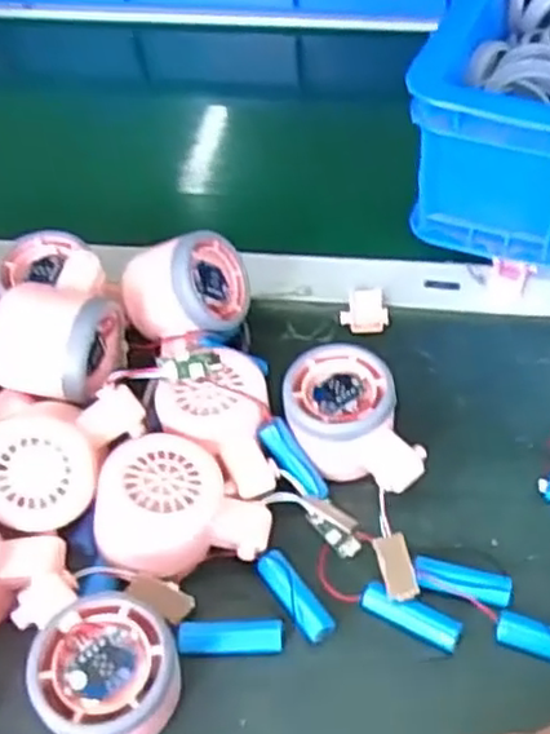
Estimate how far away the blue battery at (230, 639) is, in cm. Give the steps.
Edges: (176, 639), (284, 637)
True size ≈ 5.1 cm
Size in the image = √((284 - 176)² + (639 - 637)²) = 108 px
Focal length ≈ 820 px
Depth = focal length · true size / size in the image = 820 · 5.1 / 108 = 38.7 cm
